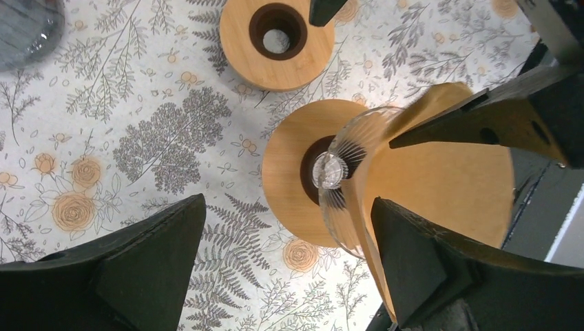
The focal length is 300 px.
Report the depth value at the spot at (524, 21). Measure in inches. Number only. 14.9
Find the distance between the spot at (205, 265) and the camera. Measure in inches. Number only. 12.4
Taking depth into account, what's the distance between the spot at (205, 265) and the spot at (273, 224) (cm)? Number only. 8.4
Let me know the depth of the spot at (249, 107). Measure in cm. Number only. 32.6
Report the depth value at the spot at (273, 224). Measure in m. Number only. 0.326
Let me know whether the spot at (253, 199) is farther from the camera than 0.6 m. No
